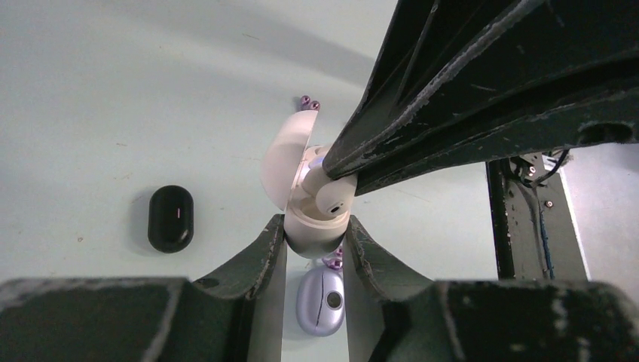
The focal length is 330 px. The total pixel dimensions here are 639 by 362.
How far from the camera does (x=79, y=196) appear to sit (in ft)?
1.01

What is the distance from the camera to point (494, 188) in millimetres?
476

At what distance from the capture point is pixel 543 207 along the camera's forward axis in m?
0.47

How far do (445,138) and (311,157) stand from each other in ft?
0.17

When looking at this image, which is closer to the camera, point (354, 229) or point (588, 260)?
point (354, 229)

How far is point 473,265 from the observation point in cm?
40.1

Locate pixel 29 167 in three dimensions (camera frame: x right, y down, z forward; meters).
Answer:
(-0.280, -0.013, 0.306)

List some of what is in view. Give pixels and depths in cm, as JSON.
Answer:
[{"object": "open white charging case", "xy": [313, 240], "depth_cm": 11.7}, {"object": "shut black case", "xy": [171, 217], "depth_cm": 30.2}]

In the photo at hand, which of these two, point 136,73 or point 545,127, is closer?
point 545,127

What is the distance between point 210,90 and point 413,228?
306mm

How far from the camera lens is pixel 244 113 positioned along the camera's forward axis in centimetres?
40.6

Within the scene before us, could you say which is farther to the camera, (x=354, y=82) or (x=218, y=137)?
(x=354, y=82)

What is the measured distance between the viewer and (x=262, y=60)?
45.6 cm

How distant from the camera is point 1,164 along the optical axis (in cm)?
30.2

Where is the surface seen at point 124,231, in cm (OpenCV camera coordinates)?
(-18.7, 4.8, 30.5)

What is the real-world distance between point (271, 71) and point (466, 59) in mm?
417

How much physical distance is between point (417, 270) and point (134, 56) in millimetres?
429

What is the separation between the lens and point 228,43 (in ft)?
1.49
